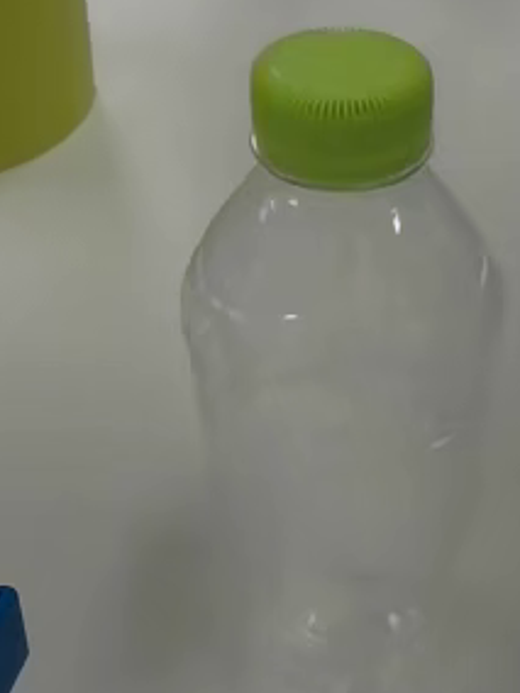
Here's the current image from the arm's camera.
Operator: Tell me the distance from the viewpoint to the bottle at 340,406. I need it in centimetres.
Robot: 17.9 centimetres.
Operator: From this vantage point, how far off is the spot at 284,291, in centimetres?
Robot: 17.0 centimetres.
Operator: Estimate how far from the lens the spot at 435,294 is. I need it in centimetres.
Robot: 17.1 centimetres.
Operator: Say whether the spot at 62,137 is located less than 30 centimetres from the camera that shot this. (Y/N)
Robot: N.
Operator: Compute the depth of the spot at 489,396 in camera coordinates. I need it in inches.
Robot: 14.8 inches.
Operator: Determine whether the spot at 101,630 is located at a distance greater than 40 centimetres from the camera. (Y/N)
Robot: N.
